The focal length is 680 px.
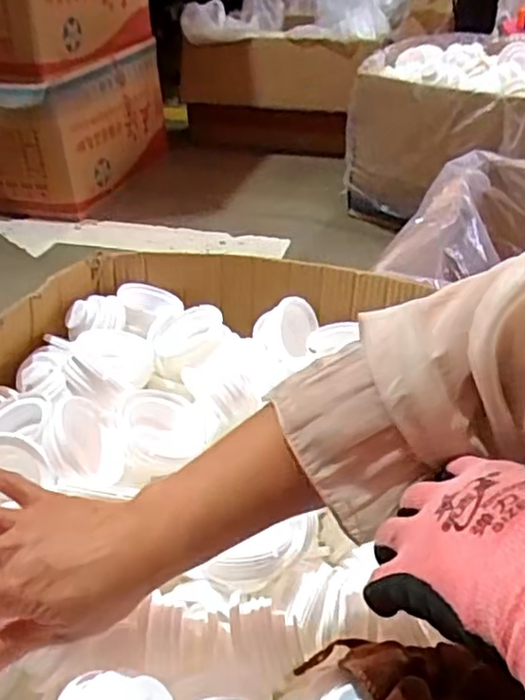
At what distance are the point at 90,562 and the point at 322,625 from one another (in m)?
0.20

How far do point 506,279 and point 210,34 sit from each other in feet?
6.17

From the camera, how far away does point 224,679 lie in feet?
1.33

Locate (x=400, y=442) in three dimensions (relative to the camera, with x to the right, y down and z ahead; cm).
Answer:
(7.2, 4.8, 35.7)

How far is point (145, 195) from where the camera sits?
1.75 meters

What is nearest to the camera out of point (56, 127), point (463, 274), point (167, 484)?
point (167, 484)

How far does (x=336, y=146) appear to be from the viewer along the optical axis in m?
2.15

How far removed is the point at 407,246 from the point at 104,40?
1.10m

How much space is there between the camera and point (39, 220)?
1650mm

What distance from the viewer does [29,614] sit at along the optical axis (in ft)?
1.17

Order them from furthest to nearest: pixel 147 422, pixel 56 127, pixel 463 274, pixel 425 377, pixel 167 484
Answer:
pixel 56 127, pixel 463 274, pixel 147 422, pixel 167 484, pixel 425 377

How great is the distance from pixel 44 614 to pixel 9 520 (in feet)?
0.20

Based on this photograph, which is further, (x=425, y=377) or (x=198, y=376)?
(x=198, y=376)

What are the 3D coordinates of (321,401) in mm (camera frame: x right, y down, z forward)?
(31, 28, 362)

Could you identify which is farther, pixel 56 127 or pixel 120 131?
pixel 120 131

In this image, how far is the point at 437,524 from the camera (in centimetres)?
29.8

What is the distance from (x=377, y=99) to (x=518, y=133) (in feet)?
0.97

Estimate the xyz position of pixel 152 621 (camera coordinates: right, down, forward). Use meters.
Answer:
(-0.071, 0.174, 0.424)

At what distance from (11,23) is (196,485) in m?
1.24

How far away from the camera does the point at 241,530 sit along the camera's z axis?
371 mm

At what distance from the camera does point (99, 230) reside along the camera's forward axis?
163.2 cm

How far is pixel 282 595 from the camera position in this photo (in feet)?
1.64

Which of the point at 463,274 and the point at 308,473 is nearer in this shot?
the point at 308,473
